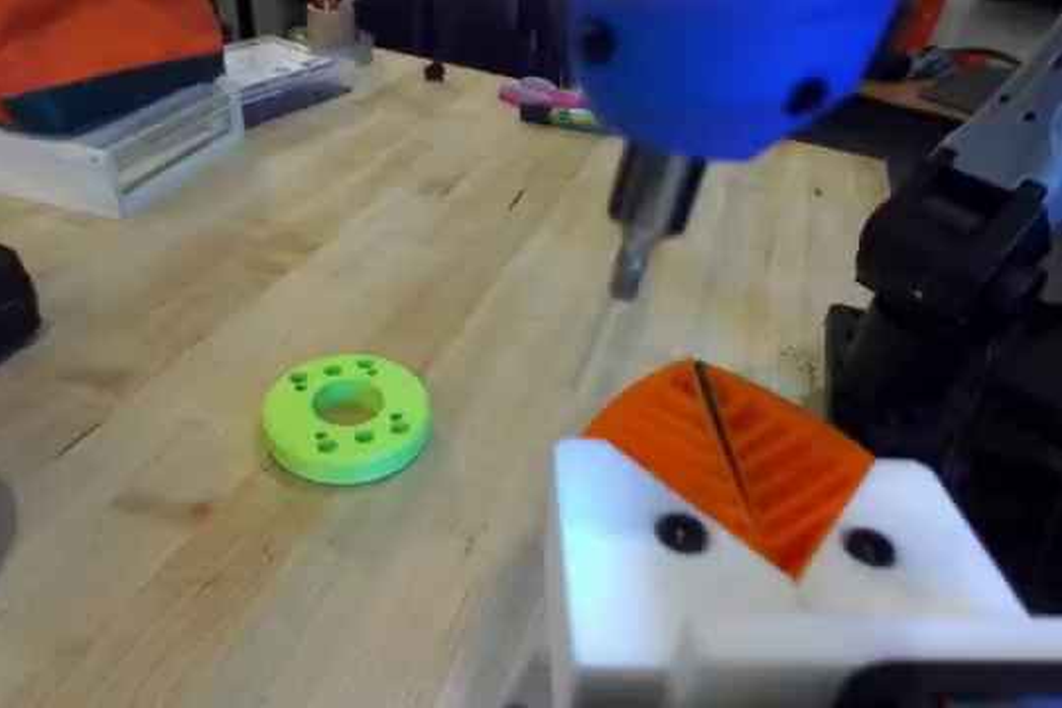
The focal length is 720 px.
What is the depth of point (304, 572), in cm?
32.4
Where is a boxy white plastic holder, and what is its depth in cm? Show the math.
Pixel: (101, 172)
Opposite edges: (106, 124), (122, 215)
Size in pixels = √((122 − 106)² + (215 − 124)²) = 92 px
True size ≈ 7.2 cm
Distance from the camera = focal length × true size / size in pixels = 720 × 7.2 / 92 = 56.3 cm
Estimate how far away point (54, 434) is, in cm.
37.2
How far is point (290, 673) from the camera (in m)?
0.288
